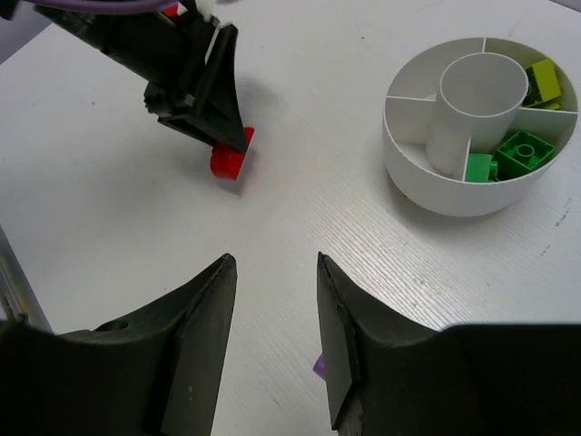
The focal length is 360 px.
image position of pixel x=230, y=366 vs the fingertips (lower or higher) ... lower
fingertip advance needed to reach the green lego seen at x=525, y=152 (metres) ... 0.156
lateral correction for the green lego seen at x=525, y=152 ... right
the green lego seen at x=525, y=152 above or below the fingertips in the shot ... above
